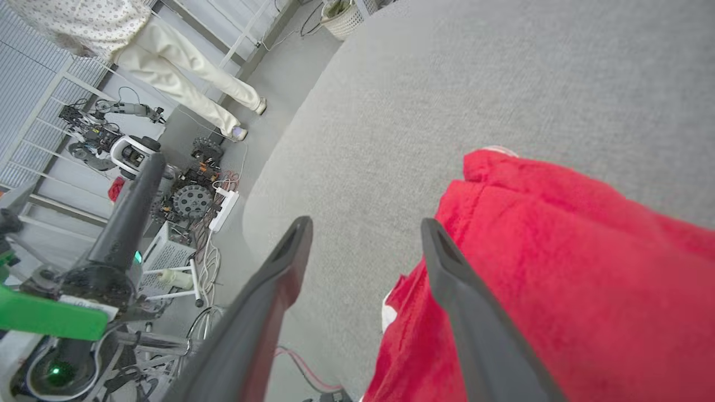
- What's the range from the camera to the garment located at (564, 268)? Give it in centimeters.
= 12.5
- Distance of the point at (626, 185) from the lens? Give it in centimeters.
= 13.1
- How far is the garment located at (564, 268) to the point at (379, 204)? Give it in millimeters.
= 145
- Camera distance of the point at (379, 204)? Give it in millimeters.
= 245
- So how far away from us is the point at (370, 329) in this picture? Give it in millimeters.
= 212
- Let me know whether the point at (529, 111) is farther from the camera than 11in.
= no
